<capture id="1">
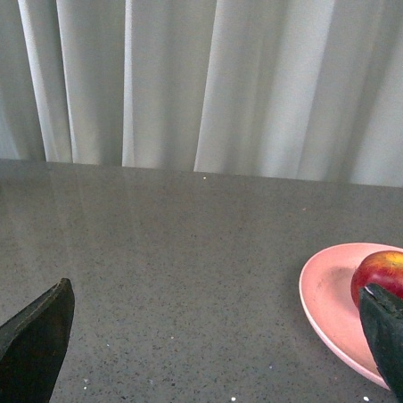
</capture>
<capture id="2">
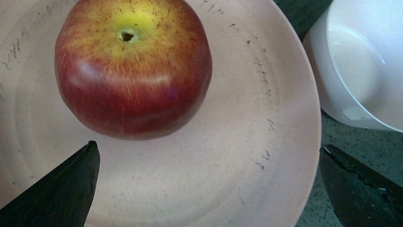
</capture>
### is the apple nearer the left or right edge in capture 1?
right

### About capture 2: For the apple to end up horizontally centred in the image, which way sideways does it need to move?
right

